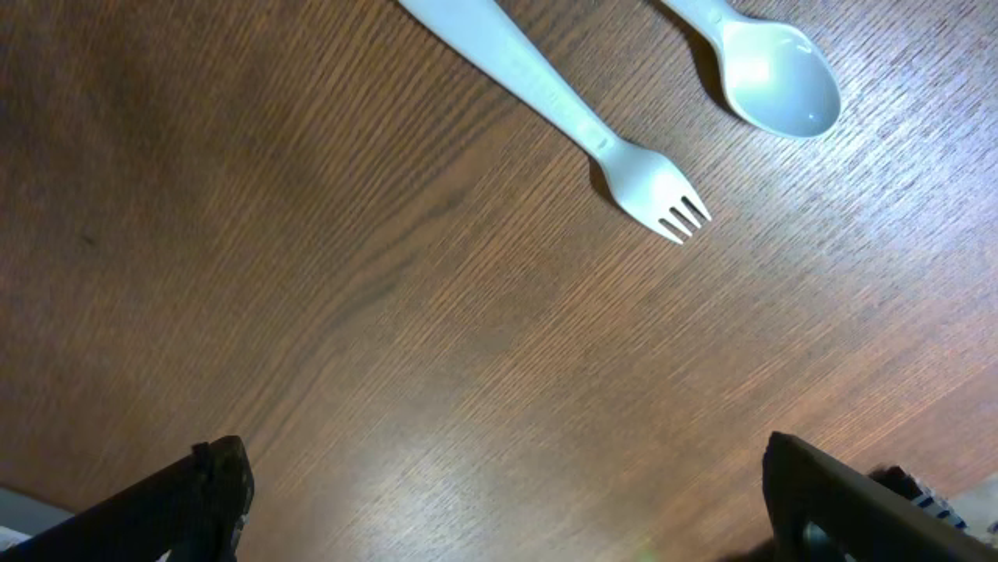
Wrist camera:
Prompt: Left/right offset of the spoon at pixel (782, 86) with respect to the end effector (centimetres)? Answer in JSON. Positive means right.
Response: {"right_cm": 10.6}

Prompt: What's the approach-axis offset to the fork from the fingertips (centimetres)? Answer in JSON.
Response: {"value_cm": 12.8}

Prompt: What is the lateral distance, with direction, from the gripper tips to the fork (centimetres)? Answer in JSON. Use signs: + is right.
Response: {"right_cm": 6.3}

Prompt: How far should I advance the hand so its fingertips are level with the spoon at pixel (782, 86) (centimetres)? Answer in JSON.
Response: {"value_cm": 12.9}

